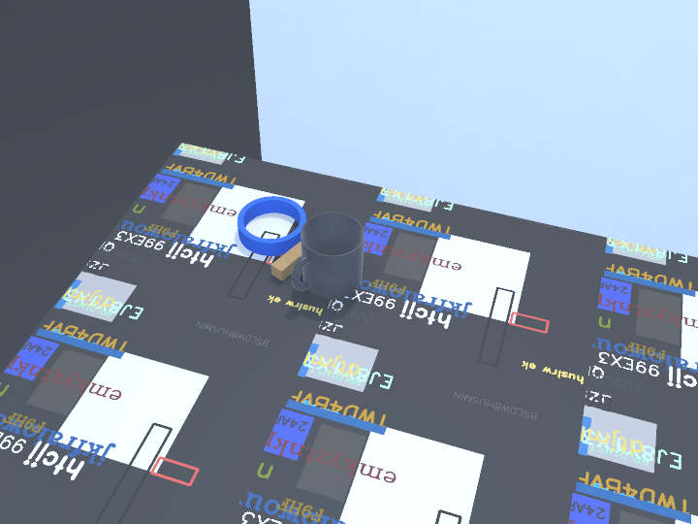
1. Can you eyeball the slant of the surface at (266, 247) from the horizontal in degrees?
89 deg
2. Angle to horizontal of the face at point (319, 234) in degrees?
89 deg
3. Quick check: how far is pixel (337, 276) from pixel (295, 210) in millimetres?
156 mm
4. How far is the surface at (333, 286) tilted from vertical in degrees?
1 deg
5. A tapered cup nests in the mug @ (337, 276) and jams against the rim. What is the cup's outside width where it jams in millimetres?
75 mm
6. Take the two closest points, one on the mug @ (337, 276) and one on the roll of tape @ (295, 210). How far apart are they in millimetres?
31 mm
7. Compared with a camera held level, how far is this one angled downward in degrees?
46 deg
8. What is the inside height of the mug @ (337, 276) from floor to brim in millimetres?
73 mm
